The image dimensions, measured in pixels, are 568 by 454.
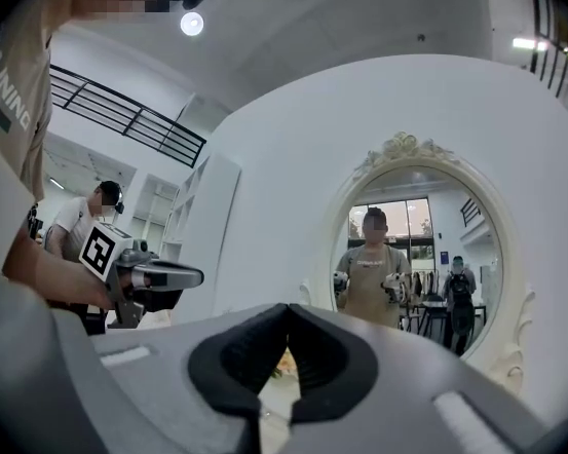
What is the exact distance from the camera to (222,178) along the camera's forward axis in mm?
1053

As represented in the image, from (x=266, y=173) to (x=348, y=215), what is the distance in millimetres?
600

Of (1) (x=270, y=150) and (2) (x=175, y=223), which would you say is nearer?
(1) (x=270, y=150)

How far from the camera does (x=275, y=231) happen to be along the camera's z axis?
27.00 inches

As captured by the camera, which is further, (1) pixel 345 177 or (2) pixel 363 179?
(1) pixel 345 177

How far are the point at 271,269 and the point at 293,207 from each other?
0.907 ft

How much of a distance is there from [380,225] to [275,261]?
1.364ft

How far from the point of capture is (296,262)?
1.836 feet

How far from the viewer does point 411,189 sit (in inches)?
15.53

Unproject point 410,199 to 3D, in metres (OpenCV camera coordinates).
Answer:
(0.389, -0.083, 0.394)

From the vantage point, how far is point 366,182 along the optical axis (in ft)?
1.445

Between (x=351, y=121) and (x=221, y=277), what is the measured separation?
1107 mm

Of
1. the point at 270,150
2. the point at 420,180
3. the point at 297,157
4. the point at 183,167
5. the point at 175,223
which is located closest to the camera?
the point at 420,180

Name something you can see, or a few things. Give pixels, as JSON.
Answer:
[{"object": "mirror", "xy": [416, 263]}]

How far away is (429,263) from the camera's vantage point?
327 millimetres

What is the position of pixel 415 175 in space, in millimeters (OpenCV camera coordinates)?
(408, -161, 380)

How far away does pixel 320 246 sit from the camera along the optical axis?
480 mm

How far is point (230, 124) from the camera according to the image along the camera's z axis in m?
2.117
